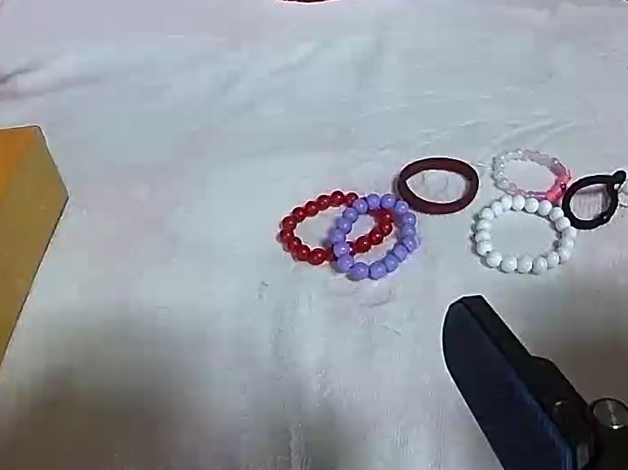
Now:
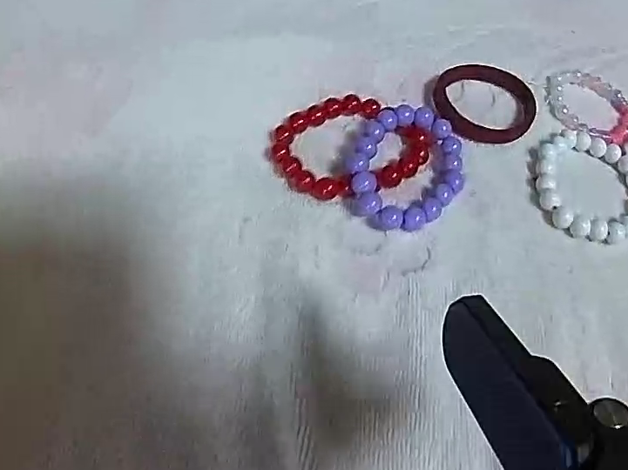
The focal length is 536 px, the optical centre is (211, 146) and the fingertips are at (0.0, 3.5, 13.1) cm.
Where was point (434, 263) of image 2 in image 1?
[393, 299]
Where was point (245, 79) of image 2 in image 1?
[263, 186]
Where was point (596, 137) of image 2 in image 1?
[530, 197]
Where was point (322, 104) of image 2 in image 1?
[316, 200]
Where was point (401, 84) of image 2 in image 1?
[376, 180]
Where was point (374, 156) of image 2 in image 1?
[349, 231]
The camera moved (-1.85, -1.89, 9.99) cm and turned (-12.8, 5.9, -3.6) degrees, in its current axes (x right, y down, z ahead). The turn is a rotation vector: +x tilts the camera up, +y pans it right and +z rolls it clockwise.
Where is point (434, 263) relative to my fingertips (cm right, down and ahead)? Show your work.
In image 1: (393, 299)
Lens distortion: significant, but it mostly cancels in the depth
Corrected for the turn = (393, 299) rotated by (12.8, -5.9, 3.6) degrees = (322, 181)
Disparity in x = 322 − 434 = -112 px
Pixels from centre = 322 − 211 = 111 px
Depth = (focal length × move right − pixels from centre × move ahead) ÷ disparity = (536 × (-1.85) − 111 × 9.99) ÷ (-112) = (-991.6 − 1108.89) ÷ (-112) = -2100.49 ÷ (-112) = 18.8 cm
Right of the camera ≈ 8.5 cm
Down from the camera ≈ 4.5 cm
Offset = (right, down, depth) − fingertips = (8.5, 4.5, 18.8) − (0.0, 3.5, 13.1) = (8.5, 1.0, 5.7) cm
Would closing now pinch that exact spot? no
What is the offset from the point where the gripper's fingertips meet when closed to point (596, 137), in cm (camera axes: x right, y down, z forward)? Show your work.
In image 1: (530, 197)
Lens distortion: too large to triangulate
Estimated depth ≈ 21.6 cm
Right of the camera ≈ 19.1 cm
Down from the camera ≈ -0.5 cm
Offset = (right, down, depth) − fingertips = (19.1, -0.5, 21.6) − (0.0, 3.5, 13.1) = (19.1, -4.0, 8.5) cm
Would closing now pinch that exact spot? no
